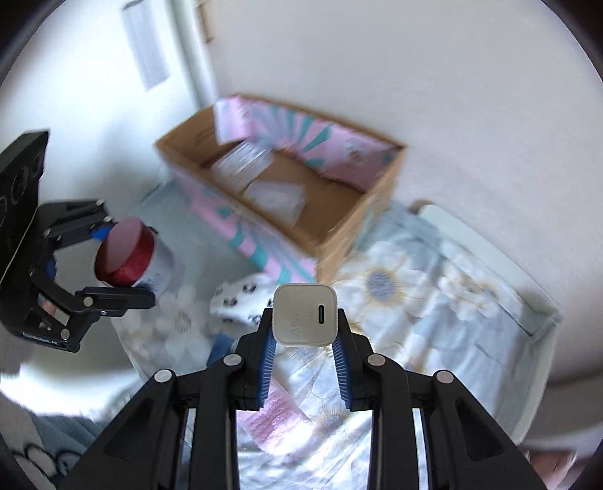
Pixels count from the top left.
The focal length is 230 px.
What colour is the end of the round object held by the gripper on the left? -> It is red.
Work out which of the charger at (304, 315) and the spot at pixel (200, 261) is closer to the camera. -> the charger at (304, 315)
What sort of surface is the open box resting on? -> It is resting on a pale blue-grey surface with a floral pattern.
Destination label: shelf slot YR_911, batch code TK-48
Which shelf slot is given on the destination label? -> The label gives shelf slot YR_911.
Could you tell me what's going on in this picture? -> A black gripper in the foreground holds a small square block with a slot in its face, while a second gripper at the left holds a round object. Behind them is an open cardboard box with a patterned lining and some clear plastic containers inside. A few other small items lie in front of the box.
